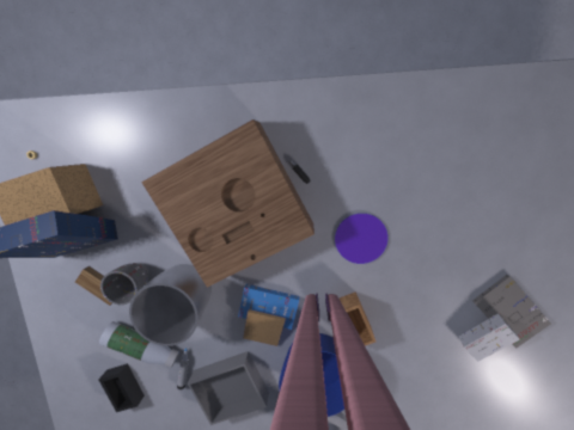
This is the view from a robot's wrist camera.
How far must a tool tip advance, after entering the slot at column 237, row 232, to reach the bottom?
0.7 cm

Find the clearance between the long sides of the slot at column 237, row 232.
1.8 cm

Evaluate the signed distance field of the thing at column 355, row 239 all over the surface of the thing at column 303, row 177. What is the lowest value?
8.9 cm

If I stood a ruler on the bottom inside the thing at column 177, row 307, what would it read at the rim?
9.3 cm

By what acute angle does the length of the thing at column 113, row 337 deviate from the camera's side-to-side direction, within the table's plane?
23°

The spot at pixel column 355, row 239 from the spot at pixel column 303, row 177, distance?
14.3 cm

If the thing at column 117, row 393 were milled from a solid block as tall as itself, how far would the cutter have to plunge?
2.1 cm

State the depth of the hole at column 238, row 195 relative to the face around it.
1.3 cm

